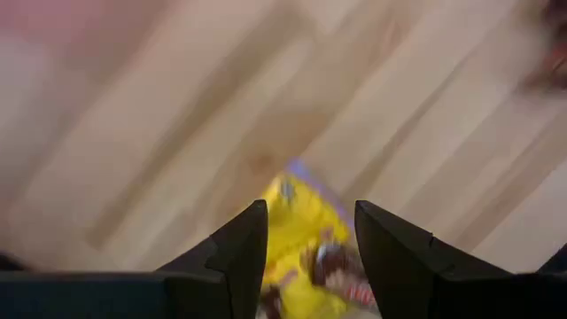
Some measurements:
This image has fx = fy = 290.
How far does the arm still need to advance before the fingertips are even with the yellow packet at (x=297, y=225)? 9.9 centimetres
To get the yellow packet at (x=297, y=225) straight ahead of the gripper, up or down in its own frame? down
